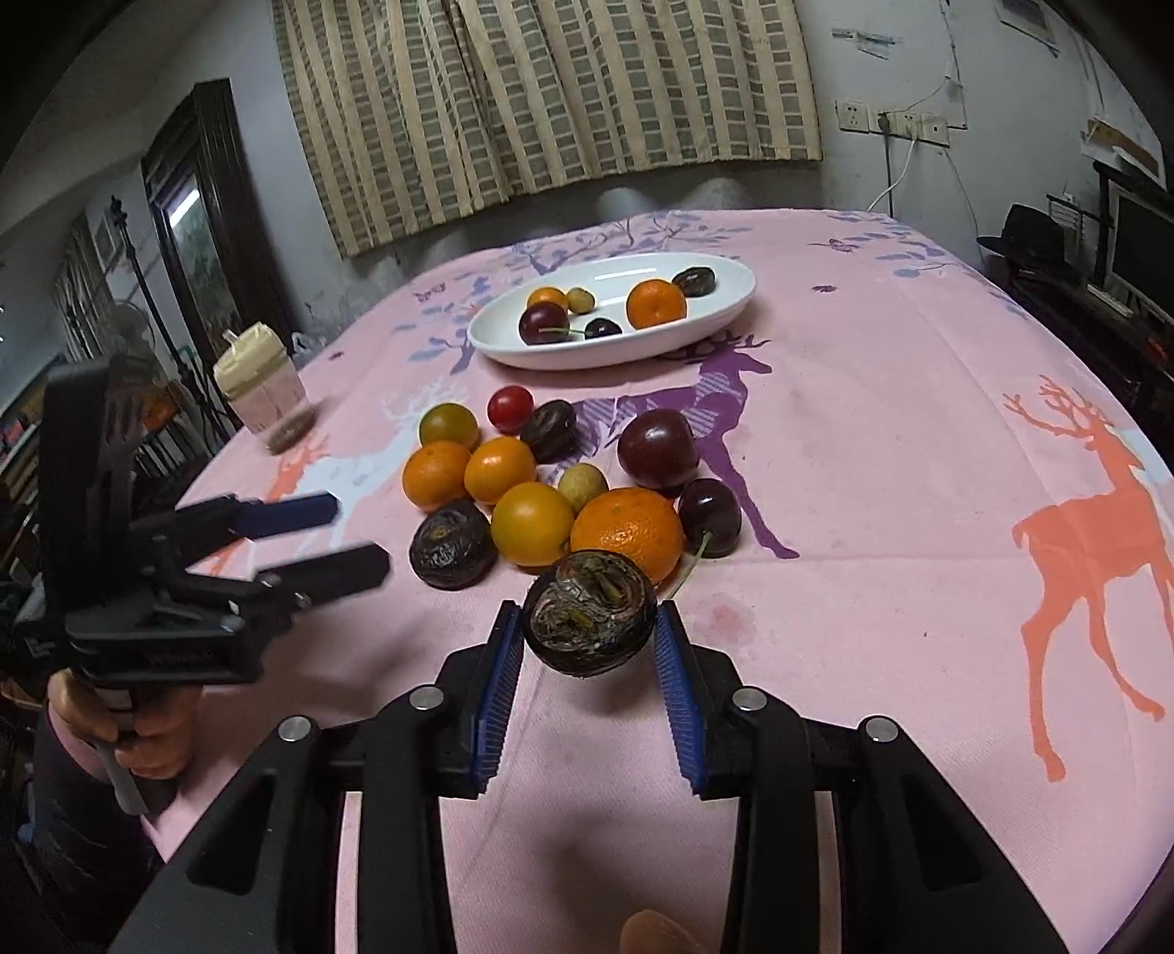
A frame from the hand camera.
The width across the wrinkled dark passion fruit works out to 35 mm.
Given the pink deer-print cloth and the lidded plastic cup, the farther one from the lens is the lidded plastic cup.
Straight-line distance, the lidded plastic cup at (265, 392) to the wrinkled dark passion fruit at (588, 616): 411 mm.
